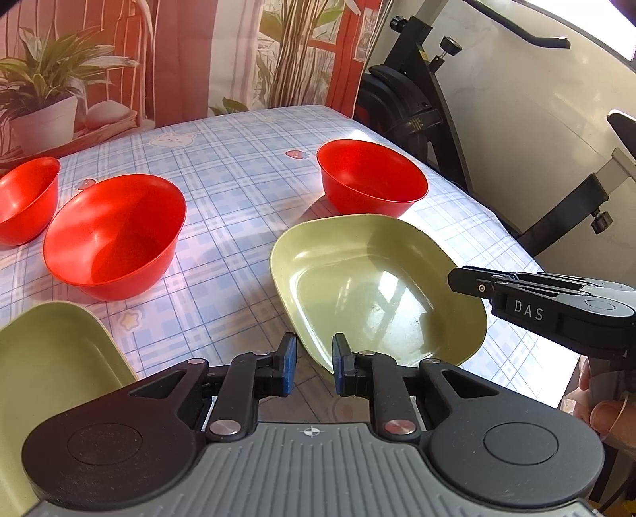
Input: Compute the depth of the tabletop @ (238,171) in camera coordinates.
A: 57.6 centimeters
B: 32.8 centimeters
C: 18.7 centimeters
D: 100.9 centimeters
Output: B
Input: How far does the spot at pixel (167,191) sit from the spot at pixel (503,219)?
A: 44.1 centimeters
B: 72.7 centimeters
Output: B
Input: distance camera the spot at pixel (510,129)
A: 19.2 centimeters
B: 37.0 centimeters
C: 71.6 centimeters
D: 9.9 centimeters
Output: C
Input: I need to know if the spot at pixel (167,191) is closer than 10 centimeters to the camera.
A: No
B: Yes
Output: A
